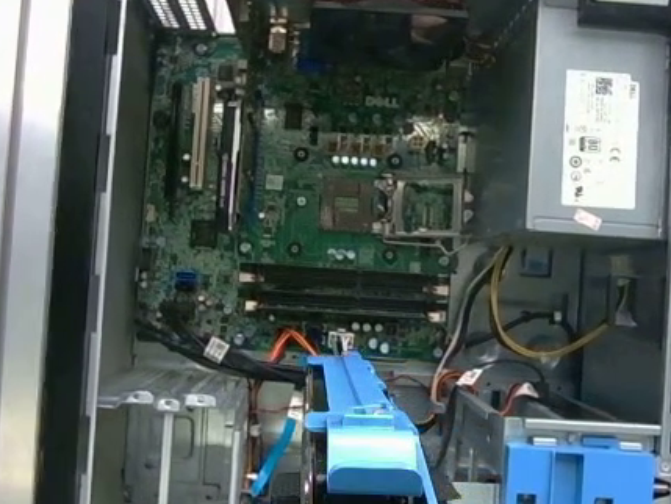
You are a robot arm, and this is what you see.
Query: What's the range from the camera to point [662, 116]?
Result: approx. 14.1 in
Query: Which one is closer up, the smaller blue plastic clip at [579, 482] or the blue strip at [368, 476]?
Result: the blue strip
Query: ok so point [135, 8] and point [424, 296], which one is further away from the camera in this shot
Result: point [424, 296]
Query: How far back from the lens is point [52, 111]?
Result: approx. 19.7 in
Query: Are the camera and point [224, 255] separated by more than 24 in?
Result: no
